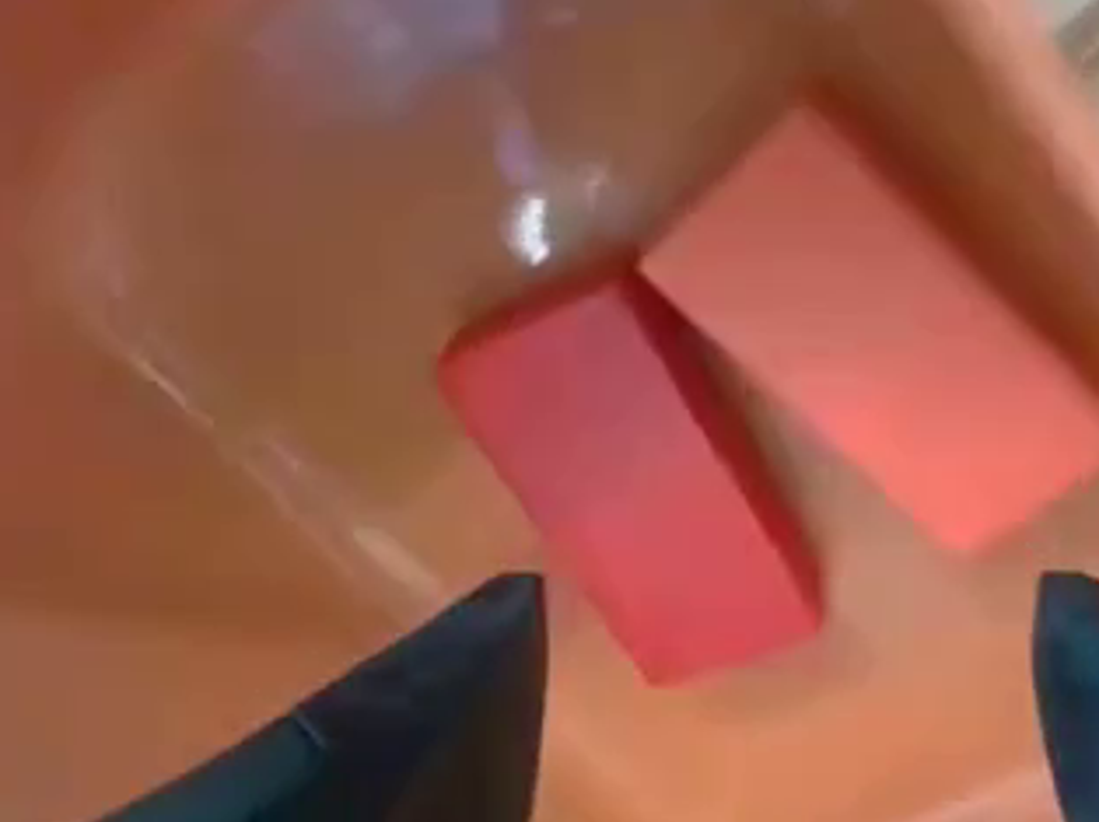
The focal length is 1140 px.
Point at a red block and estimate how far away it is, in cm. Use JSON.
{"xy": [631, 480], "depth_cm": 15.8}
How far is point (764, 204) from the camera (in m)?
0.13
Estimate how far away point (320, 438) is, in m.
0.18
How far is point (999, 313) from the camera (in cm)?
13.8
